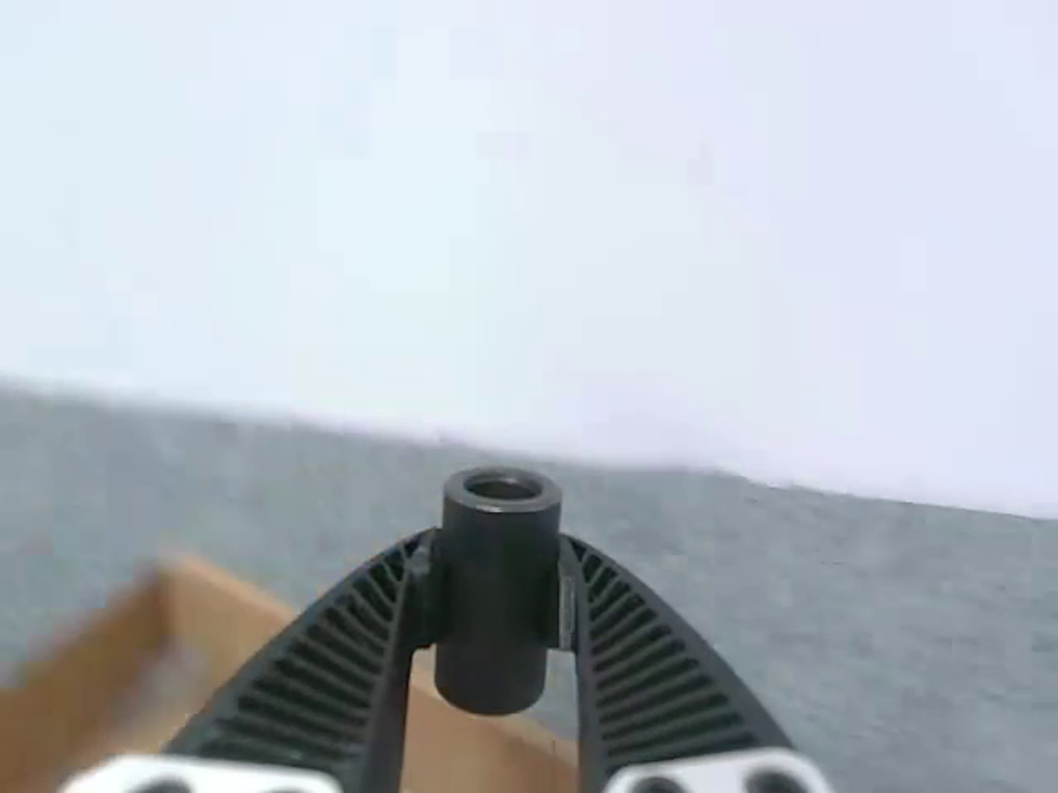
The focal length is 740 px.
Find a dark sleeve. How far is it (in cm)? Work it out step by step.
Location: (498, 585)
Endpoints: (494, 714), (501, 468)
Span in the image = sqrt((501 - 494)**2 + (714 - 468)**2) = 246 px
Real span ~ 3.9 cm
Depth = focal length * real span / span in the image = 740 * 3.9 / 246 = 11.7 cm
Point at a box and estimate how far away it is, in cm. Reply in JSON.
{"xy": [91, 684], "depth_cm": 19.2}
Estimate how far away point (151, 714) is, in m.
0.202
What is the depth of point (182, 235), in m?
0.294
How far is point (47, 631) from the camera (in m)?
0.224
